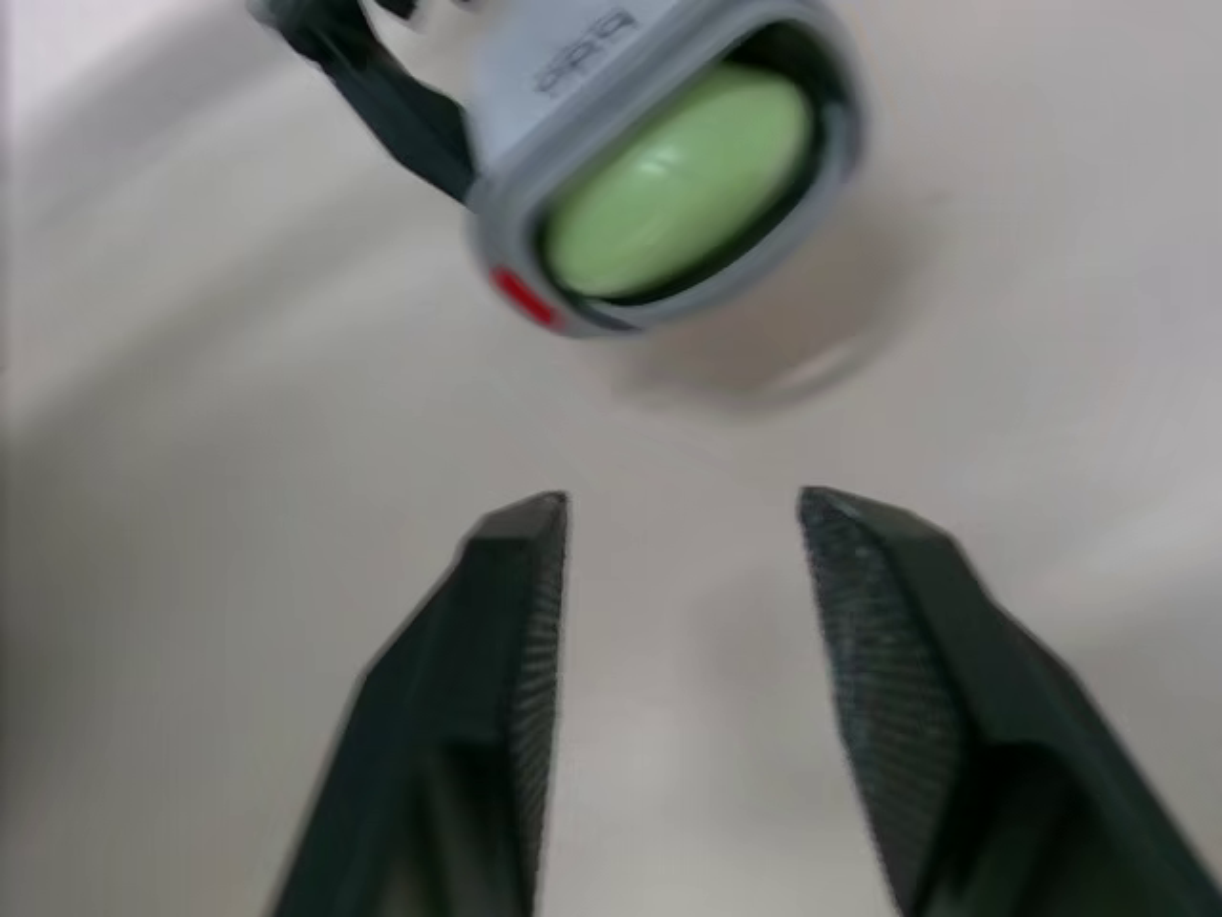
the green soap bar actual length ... 5.2cm
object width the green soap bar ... 2.4cm
